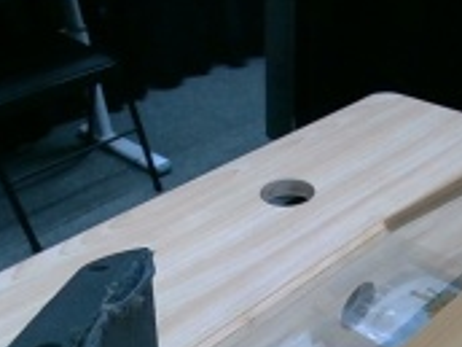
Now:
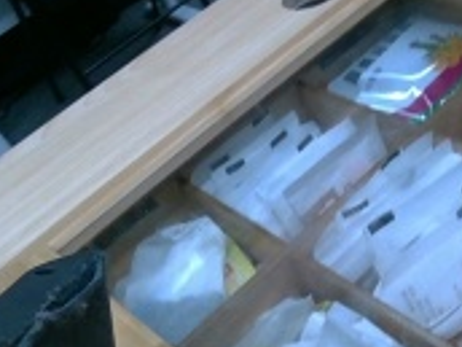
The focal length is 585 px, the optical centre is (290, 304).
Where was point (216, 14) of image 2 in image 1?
[197, 191]
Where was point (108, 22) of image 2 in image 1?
[39, 134]
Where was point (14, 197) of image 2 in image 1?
out of view
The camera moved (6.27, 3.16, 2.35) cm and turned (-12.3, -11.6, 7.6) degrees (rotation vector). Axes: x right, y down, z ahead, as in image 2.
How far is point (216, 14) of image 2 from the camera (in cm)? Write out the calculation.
Same point in image 1: (197, 191)
Lens distortion: small
Without the rotation = (197, 191) rotated by (12.3, 11.6, -7.6) degrees = (291, 62)
Parallax in x = 291 - 216 = 75 px
Pixels from centre = 291 - 290 = 1 px
Depth = (focal length · move right - pixels from centre · move ahead) / parallax = (585 · 6.27 - 1 · 2.35) / 75 = (3667.95 - 2.35) / 75 = 3665.6 / 75 = 48.9 cm
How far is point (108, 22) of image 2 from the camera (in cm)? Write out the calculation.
Same point in image 1: (39, 134)
Lens distortion: small
Without the rotation = (39, 134) rotated by (12.3, 11.6, -7.6) degrees = (127, 33)
Parallax in x = 127 - 108 = 19 px
Pixels from centre = 127 - 290 = -163 px
Depth = (focal length · move right - pixels from centre · move ahead) / parallax = (585 · 6.27 - (-163) · 2.35) / 19 = (3667.95 - (-383.05)) / 19 = 4051 / 19 = 213.2 cm
